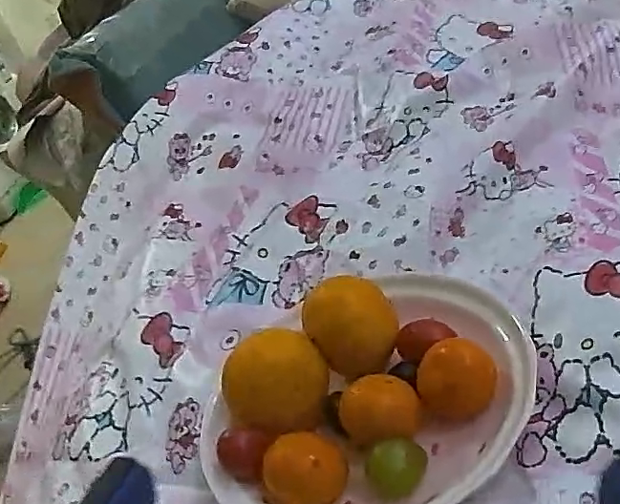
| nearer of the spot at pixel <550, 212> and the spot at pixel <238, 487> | the spot at pixel <238, 487> |
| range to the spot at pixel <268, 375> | 325 mm |
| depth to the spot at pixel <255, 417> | 324 mm |
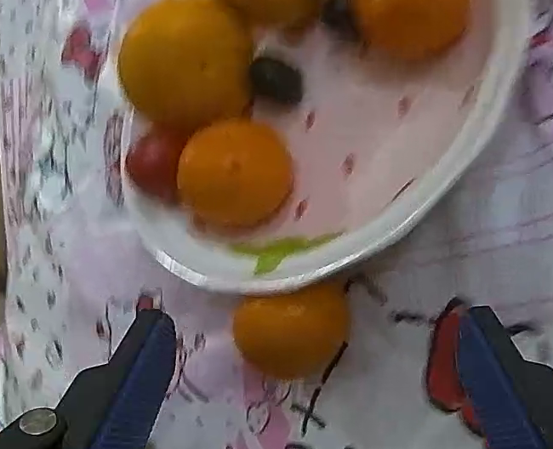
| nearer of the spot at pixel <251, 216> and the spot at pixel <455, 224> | the spot at pixel <455, 224> |
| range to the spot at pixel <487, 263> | 153 mm |
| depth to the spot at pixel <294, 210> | 205 mm |
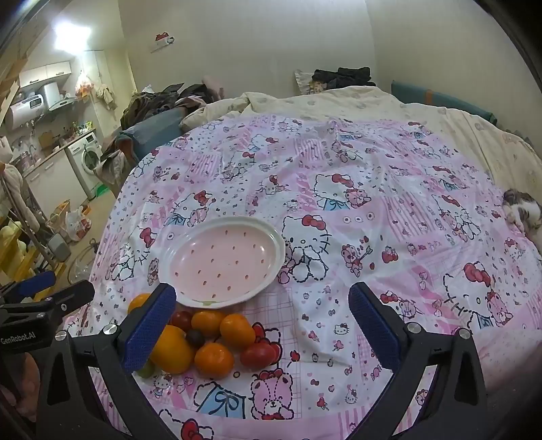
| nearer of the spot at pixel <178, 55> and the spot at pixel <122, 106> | the spot at pixel <178, 55> |
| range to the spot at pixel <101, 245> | 406 mm |
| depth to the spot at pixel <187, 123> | 824 mm |
